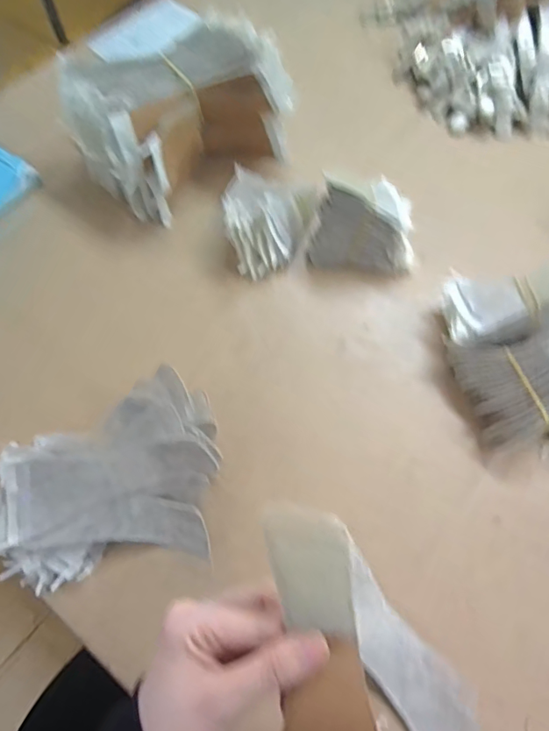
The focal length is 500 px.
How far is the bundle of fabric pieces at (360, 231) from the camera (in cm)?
50.9
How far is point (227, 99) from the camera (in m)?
0.504
